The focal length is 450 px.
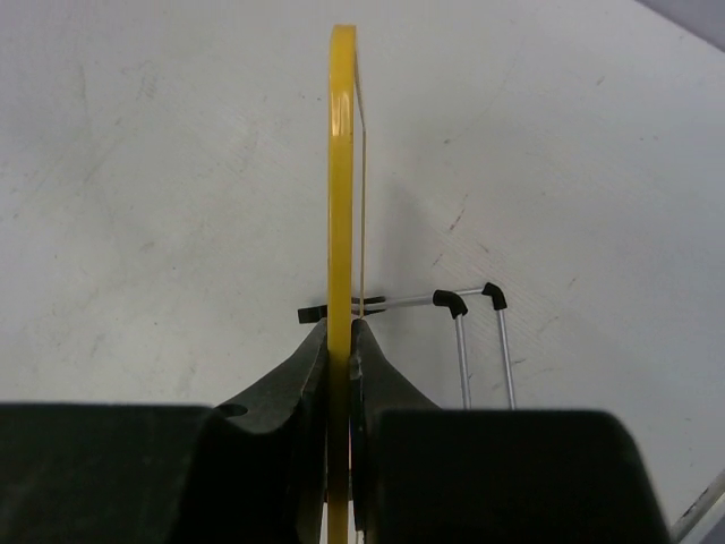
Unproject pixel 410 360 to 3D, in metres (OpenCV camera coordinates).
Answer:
(0.041, 0.071, 0.382)

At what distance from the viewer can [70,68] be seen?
0.456 m

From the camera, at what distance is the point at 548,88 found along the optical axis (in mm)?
368

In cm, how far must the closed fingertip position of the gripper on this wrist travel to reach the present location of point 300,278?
25.9

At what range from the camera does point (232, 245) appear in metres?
0.416

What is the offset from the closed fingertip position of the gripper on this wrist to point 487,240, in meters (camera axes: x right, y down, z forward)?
(0.111, -0.049, 0.224)

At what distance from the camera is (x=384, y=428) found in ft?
0.112

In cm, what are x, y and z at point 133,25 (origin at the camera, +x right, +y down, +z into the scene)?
(-23.3, -25.6, 44.4)

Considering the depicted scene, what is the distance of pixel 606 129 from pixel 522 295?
15.1 centimetres

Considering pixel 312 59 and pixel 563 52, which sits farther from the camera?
pixel 312 59

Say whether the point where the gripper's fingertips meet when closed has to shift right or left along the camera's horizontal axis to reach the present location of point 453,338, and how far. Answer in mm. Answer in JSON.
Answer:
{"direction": "right", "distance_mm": 83}

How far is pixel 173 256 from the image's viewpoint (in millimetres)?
427

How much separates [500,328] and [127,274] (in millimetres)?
357

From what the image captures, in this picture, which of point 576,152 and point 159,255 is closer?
point 576,152

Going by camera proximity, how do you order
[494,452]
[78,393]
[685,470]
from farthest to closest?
[78,393] > [685,470] > [494,452]

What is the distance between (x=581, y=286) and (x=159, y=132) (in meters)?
0.415

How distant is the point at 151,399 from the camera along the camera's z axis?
16.81 inches

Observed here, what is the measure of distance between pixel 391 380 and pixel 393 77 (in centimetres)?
36.1

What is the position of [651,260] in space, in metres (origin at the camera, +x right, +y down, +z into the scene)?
(0.230, -0.015, 0.350)

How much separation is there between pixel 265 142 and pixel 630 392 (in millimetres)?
379

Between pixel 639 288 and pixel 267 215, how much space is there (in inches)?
12.64

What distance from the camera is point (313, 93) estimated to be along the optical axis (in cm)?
40.6

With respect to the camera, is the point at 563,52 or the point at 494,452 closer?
the point at 494,452

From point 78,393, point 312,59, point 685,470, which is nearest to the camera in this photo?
point 685,470

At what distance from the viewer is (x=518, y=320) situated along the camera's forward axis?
36.7 centimetres

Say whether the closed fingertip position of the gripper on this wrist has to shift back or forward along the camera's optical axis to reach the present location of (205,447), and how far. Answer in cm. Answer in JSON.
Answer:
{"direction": "back", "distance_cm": 11.7}

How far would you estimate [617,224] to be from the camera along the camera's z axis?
35.5 centimetres
